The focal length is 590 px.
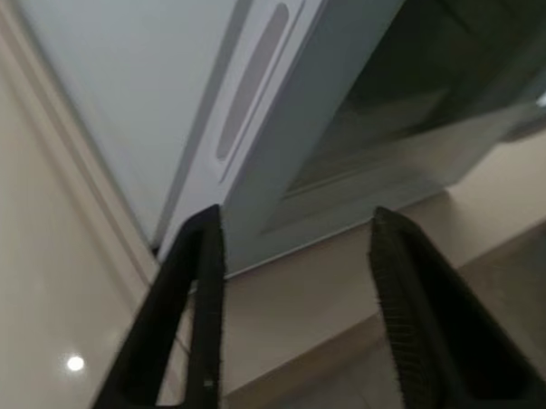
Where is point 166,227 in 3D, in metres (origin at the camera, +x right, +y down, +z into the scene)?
(-0.088, 0.019, 0.482)

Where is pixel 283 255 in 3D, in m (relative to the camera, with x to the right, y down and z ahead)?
(0.010, 0.050, 0.573)

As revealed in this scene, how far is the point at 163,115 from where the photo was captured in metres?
0.425

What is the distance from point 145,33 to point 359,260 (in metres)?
0.322

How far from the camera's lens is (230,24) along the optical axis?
32.4cm

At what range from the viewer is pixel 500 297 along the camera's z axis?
1.870m

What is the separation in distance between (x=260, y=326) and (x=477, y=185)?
0.365 m

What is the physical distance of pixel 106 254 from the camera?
1.642 ft

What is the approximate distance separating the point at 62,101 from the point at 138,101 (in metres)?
0.162

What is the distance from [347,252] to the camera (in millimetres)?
615

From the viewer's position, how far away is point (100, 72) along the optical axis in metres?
0.499

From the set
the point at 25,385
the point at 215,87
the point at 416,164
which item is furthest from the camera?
the point at 416,164

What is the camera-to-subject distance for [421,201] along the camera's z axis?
2.269ft

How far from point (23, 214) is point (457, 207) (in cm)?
48.1

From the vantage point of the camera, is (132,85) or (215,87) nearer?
(215,87)

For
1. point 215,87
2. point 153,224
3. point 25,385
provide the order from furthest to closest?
point 153,224 → point 25,385 → point 215,87

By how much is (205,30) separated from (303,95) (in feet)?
0.253

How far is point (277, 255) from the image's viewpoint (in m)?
0.560

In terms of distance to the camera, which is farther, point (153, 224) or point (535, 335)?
point (535, 335)

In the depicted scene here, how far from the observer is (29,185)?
53.8cm

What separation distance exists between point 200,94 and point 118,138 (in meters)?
0.165

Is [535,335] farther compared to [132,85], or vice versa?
[535,335]

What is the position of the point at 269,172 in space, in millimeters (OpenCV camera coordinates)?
(-3, -20, 374)
